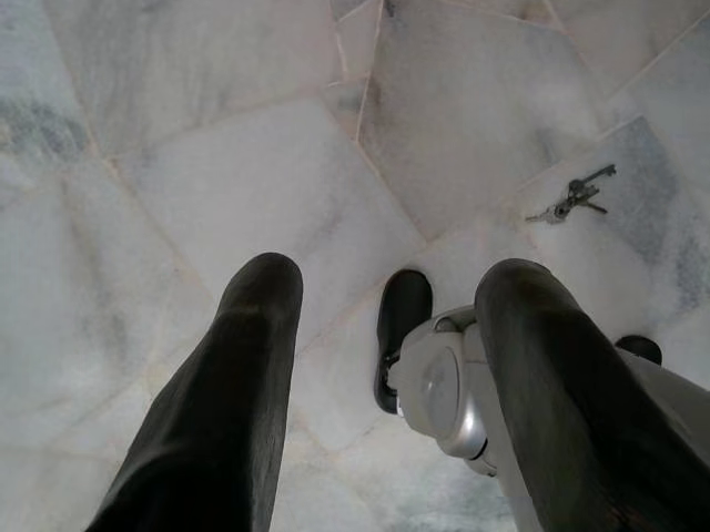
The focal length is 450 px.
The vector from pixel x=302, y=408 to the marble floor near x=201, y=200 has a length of 33.0 cm.
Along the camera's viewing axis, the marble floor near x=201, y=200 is 63.7 cm out.
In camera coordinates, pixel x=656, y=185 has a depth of 62.8 cm.
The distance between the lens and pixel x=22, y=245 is 64.8 cm.
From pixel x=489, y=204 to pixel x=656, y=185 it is 23.5 cm.
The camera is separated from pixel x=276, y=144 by 63.1 cm.
